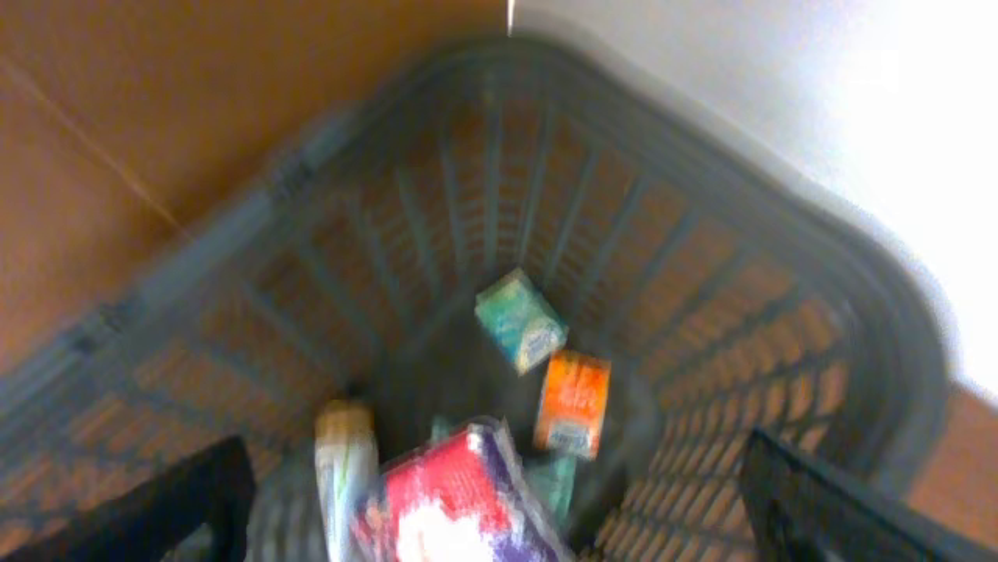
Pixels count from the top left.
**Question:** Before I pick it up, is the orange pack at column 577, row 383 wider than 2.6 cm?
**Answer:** yes

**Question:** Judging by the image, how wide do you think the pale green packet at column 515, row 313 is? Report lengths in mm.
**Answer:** 78

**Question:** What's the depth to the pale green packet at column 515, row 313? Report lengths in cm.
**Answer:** 45.4

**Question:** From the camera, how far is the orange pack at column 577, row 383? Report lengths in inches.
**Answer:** 17.2

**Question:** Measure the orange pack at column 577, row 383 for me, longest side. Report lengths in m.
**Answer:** 0.084

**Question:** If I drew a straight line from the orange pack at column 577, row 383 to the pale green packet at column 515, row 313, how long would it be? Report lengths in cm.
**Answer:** 8.2

